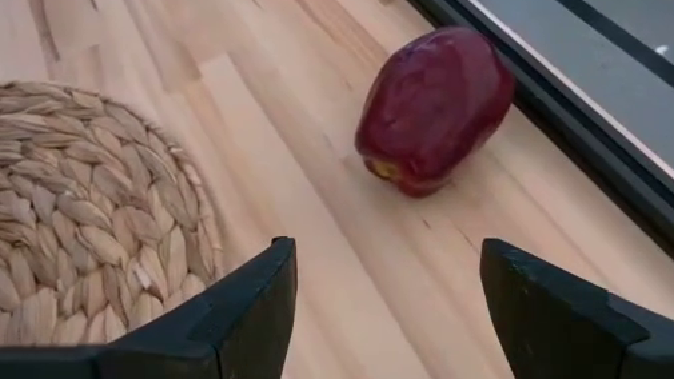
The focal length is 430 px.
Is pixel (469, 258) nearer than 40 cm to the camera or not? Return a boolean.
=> true
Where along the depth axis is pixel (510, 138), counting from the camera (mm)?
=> 247 mm
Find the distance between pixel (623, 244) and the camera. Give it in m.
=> 0.210 m
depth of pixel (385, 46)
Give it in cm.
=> 29.3 cm
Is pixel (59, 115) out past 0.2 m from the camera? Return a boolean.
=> true
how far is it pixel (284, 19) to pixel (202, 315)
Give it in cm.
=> 29.0 cm
